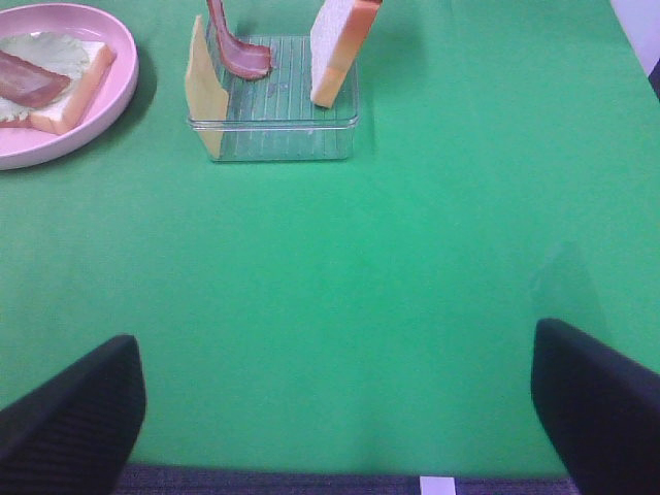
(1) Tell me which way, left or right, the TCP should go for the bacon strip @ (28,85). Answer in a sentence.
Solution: From the hand's current position, the bacon strip @ (28,85) is to the left.
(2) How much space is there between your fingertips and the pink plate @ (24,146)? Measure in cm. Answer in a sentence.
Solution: Measured from the fingertips, the pink plate is 42.2 cm away.
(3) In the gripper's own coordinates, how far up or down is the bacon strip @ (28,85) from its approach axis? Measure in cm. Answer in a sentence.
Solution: In the gripper frame, the vertical correction needed to align with the bacon strip @ (28,85) is 2.8 cm up.
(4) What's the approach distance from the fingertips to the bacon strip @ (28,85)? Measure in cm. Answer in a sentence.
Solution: The bacon strip @ (28,85) lies ahead of the gripper tips, along the gripper axis, by 36.7 cm.
